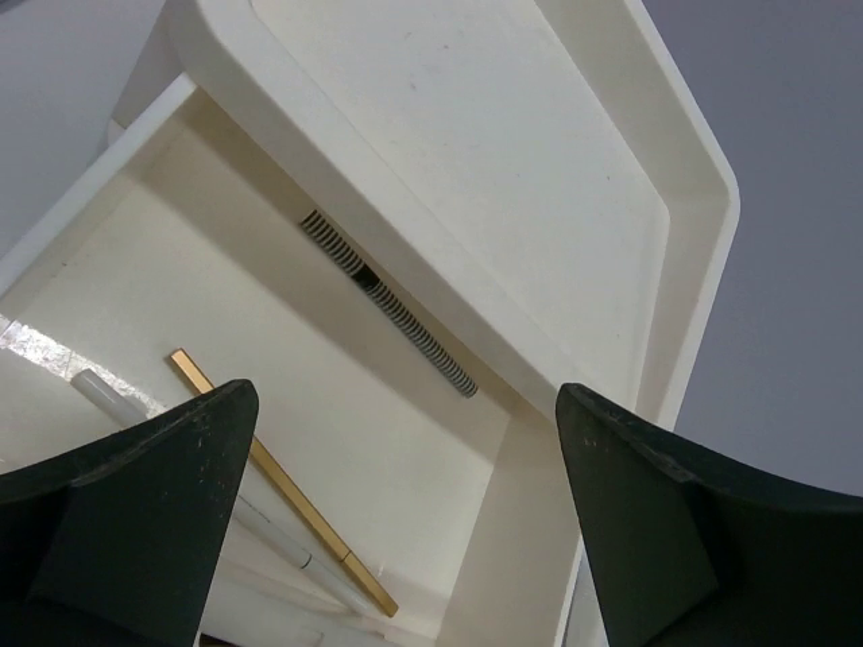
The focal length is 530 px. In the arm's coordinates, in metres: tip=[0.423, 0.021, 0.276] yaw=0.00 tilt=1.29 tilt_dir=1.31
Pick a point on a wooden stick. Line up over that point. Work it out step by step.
Wooden stick: at (262, 458)
Spot straight below the gripper: (256, 423)
Gap right in the image ≈ 0.003 m
Gap up in the image ≈ -0.014 m
Image right, in the arm's axes = (cos(yaw), sin(yaw)) = (cos(0.00), sin(0.00)) = (1.000, 0.000)
Image up, in the arm's axes = (-sin(yaw), cos(yaw)) = (0.000, 1.000)
Move = gap right · image right + gap up · image up = 0.003 · (1.000, 0.000) + (-0.014) · (0.000, 1.000) = (0.003, -0.014) m
New position = tip + move = (0.423, 0.021) + (0.003, -0.014) = (0.426, 0.007) m
Length of the move = √(0.003² + (-0.014)²) = 0.014 m
Lined up to begin with (within 0.02 m)? 0.014 < 0.02, so yes
